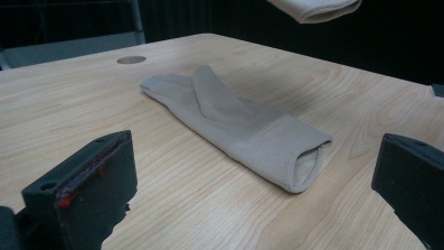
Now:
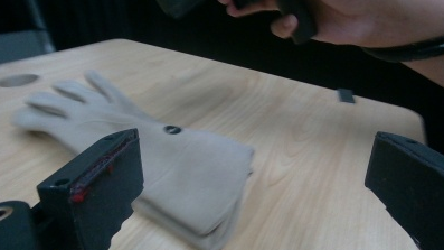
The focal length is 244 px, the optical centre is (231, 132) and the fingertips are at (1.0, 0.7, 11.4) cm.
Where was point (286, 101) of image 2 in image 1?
[370, 91]
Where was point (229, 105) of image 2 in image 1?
[310, 90]
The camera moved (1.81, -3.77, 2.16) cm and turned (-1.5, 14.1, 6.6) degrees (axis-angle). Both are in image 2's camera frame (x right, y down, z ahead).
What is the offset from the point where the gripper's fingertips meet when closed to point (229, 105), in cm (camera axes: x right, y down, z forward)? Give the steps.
In image 1: (310, 90)
Lens distortion: small
With the camera's turn undone = (310, 90) rotated by (1.5, -14.1, -6.6) degrees = (242, 80)
Parallax in y = 80 - 105 = -25 px
Pixels from centre = 80 - 132 = -52 px
Depth = (focal length * move down - pixels from centre * move ahead) / parallax = (244 * (-3.77) - (-52) * 2.16) / (-25) = (-919.88 - (-112.32)) / (-25) = -807.56 / (-25) = 32.3 cm
Right of the camera = (x - centre x) * depth / focal length = (229 - 231) * 32.3 / 244 = -0.3 cm
Down from the camera = (y - centre y) * depth / focal length = (105 - 132) * 32.3 / 244 = -3.6 cm
Offset = (right, down, depth) - fingertips = (-0.3, -3.6, 32.3) - (1.0, 0.7, 11.4) = (-1.3, -4.3, 20.9) cm
Between the fingers? no
